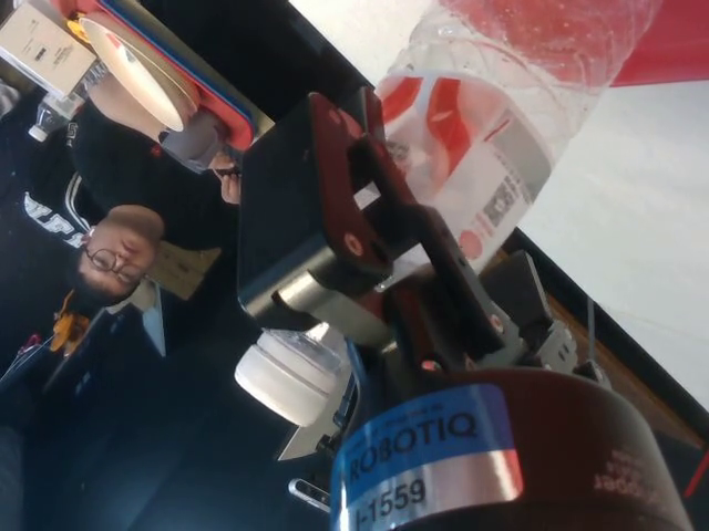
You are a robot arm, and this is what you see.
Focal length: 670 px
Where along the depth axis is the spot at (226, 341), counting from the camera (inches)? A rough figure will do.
about 120 inches
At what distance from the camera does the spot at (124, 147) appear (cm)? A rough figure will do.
about 171 centimetres
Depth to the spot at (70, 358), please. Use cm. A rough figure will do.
about 459 centimetres
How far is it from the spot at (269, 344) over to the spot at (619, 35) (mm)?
about 157 millimetres
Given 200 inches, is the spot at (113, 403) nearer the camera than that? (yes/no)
yes
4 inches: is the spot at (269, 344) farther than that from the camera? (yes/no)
yes
